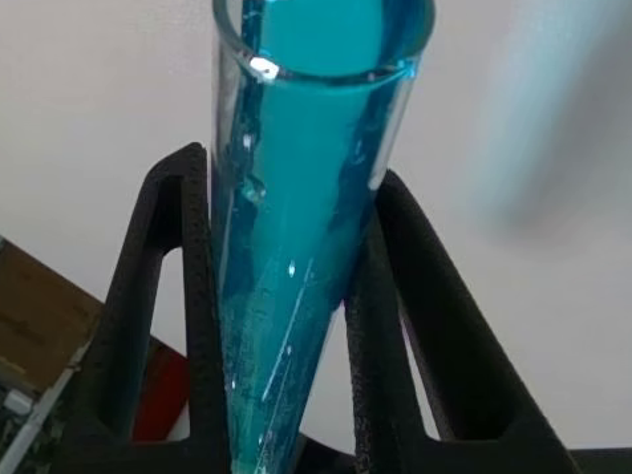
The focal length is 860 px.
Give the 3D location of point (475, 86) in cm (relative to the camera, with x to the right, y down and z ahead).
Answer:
(3.5, -3.3, 19.5)

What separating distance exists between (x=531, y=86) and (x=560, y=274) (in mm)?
71

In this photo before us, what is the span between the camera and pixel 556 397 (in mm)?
306

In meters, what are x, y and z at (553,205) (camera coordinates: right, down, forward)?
(0.057, -0.008, 0.219)

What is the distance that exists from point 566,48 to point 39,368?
2399 mm

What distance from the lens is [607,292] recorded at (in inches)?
9.45

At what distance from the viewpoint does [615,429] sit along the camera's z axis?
308mm

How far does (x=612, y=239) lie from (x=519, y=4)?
2.92 inches

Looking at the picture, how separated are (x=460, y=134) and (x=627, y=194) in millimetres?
39

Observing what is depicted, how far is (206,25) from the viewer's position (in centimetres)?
21.8

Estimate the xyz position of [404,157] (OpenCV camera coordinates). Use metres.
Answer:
(0.022, -0.021, 0.228)

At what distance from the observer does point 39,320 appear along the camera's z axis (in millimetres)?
2428

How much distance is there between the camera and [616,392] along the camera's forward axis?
0.937 ft

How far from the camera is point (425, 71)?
0.197 m

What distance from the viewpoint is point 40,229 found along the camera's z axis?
40.6 centimetres

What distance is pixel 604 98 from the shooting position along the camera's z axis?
183mm

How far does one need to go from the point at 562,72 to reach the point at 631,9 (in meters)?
0.022
